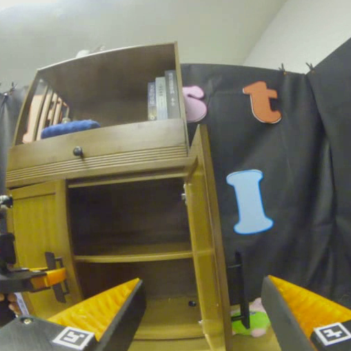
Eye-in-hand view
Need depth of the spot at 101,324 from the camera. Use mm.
82 mm.
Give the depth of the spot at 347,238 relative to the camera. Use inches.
30.4 in.
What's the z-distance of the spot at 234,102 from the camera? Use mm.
1093 mm.
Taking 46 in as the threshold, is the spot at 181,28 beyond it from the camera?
Yes.
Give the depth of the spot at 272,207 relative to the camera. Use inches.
36.6 in.
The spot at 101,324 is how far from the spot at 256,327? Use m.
0.645 m.
